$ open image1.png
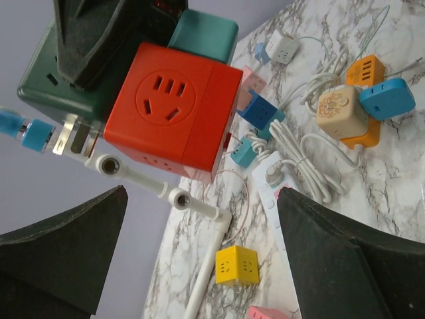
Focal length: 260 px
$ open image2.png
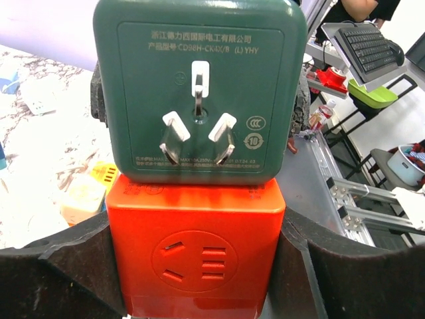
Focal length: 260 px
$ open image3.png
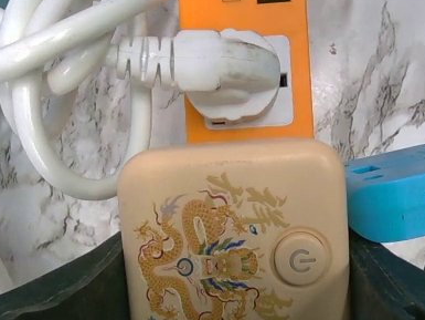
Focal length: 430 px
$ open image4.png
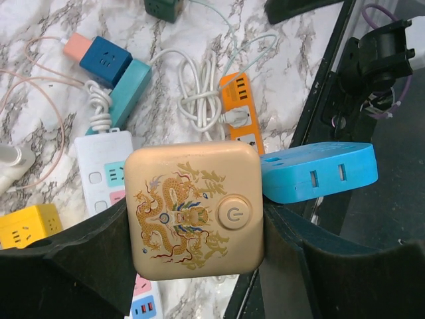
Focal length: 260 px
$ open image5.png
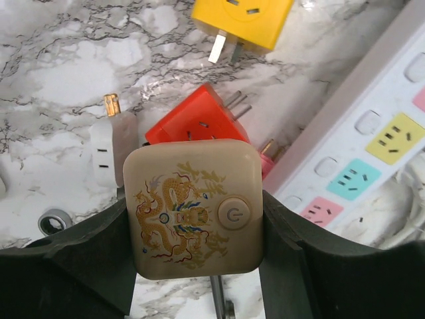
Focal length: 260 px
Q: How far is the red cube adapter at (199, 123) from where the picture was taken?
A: 18.9 centimetres
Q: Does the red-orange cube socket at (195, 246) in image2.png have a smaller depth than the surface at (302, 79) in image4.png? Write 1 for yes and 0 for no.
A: 1
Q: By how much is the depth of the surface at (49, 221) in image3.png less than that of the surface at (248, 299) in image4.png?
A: 18.9 centimetres
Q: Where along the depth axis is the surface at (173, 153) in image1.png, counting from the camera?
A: 13.1 centimetres
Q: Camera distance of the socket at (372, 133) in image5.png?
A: 18.2 centimetres
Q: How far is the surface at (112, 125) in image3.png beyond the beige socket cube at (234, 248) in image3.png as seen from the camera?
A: 16.4 centimetres
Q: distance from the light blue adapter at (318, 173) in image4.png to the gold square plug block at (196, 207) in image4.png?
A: 5.4 centimetres
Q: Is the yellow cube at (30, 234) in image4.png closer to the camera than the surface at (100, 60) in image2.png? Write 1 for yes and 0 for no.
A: 0
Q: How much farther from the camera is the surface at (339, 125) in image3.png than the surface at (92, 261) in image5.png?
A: 19.5 centimetres
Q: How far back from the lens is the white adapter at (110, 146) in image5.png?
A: 19.2 centimetres
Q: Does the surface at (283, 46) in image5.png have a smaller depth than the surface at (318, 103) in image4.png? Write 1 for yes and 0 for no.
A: 1
